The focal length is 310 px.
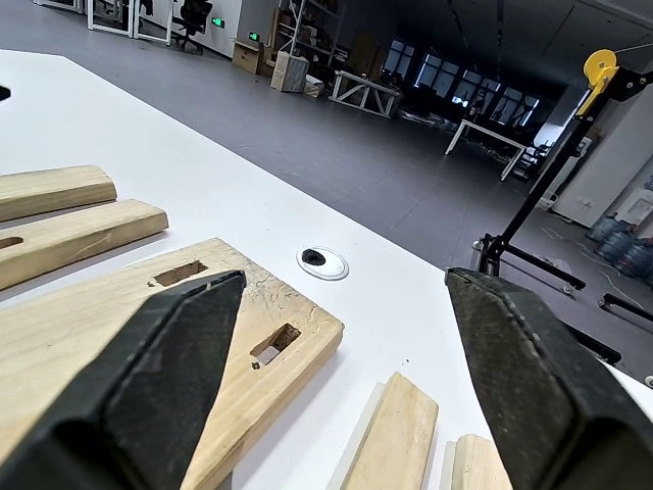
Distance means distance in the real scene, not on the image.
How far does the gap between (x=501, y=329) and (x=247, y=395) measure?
0.467 ft

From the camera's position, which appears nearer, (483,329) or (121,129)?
(483,329)

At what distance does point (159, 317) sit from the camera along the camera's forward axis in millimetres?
63

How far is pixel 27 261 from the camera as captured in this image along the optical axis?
201 millimetres

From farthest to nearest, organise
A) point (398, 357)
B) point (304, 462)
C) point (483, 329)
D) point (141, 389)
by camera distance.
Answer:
point (398, 357), point (304, 462), point (483, 329), point (141, 389)

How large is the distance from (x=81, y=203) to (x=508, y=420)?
34.7 cm

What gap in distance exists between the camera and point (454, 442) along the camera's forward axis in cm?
21.7

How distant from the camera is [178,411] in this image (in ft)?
0.211

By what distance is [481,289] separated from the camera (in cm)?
7.8

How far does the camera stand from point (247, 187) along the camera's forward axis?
0.433m

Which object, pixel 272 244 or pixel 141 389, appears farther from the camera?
pixel 272 244

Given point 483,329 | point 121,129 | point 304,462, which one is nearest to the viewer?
point 483,329

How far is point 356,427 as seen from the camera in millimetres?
201

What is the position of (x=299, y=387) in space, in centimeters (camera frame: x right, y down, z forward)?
(-2.3, 8.0, 19.5)

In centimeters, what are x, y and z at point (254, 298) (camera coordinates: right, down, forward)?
(-6.0, 2.8, 22.7)

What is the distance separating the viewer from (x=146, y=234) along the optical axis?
276mm

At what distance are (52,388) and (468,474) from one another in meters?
0.220

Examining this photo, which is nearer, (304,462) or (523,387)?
(523,387)

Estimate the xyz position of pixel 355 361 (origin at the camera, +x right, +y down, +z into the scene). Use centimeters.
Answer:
(1.6, 8.0, 24.5)

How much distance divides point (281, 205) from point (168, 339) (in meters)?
0.372

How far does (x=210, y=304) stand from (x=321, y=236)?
0.316m

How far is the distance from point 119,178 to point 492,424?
40.9 centimetres

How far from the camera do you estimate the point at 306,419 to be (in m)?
0.195
